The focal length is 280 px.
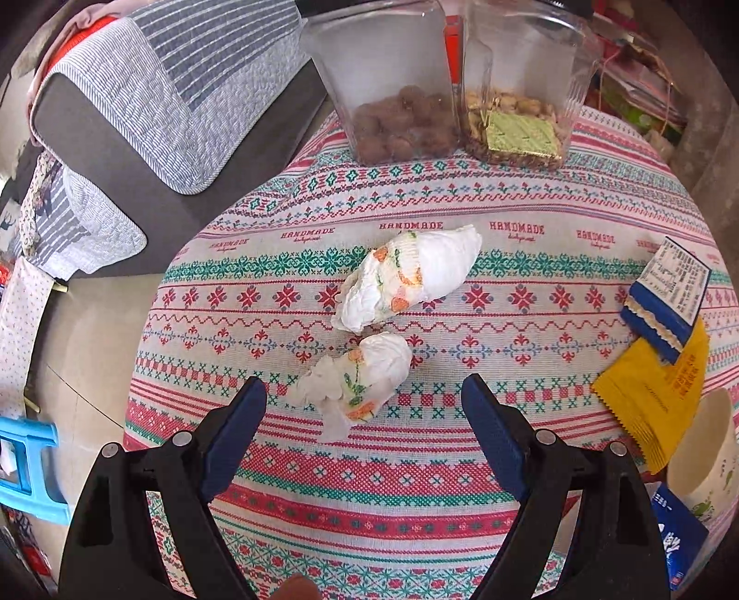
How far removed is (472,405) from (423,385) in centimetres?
4.0

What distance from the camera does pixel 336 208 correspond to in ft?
0.690

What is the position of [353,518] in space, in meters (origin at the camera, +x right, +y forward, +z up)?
(-0.005, 0.114, -0.107)

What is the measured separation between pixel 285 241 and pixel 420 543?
20.4 cm

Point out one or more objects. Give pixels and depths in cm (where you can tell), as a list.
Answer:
- smaller wad [356,383]: 11.8 cm
- flat yellow foil wrapper [656,402]
- woven cloth [416,485]: 11.8 cm
- larger wad [407,277]: 13.6 cm

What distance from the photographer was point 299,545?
0.358ft

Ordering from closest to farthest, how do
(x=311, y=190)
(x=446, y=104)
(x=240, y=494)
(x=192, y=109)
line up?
(x=240, y=494)
(x=446, y=104)
(x=311, y=190)
(x=192, y=109)

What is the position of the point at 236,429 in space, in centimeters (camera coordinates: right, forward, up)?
(-4.3, 8.2, -4.2)

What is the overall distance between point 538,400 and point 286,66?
716mm

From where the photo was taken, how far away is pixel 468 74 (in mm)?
140

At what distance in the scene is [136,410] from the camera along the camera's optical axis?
155mm

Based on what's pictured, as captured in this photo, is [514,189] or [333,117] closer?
[514,189]

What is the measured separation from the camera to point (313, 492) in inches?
4.81

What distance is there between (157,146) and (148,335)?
0.758 ft

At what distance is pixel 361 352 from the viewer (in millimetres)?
128

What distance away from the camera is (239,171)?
0.409m

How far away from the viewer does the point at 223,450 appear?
2.81 inches

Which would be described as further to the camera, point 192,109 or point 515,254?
point 192,109
